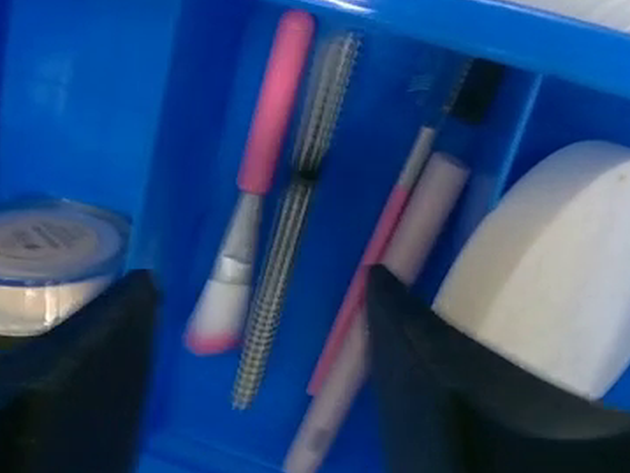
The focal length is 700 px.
**Does point (356,459) sit beyond the 180 mm mark from the camera?**
yes

**Check whether the distance from the camera to point (467,2) exceeds 56 mm.**
yes

**What distance is point (97,225) from the camera at? Answer in mm. Digits only.**
229

**Quick one: point (169,95) or point (319,405), which is farther out from the camera?**
point (319,405)

**What's the straight distance from point (470,129) over to point (169,95)? Answer in mm. Digits only.**
90

**Tell me the distance between the camera and point (470,129). Answer in mm. Digits only.**
206

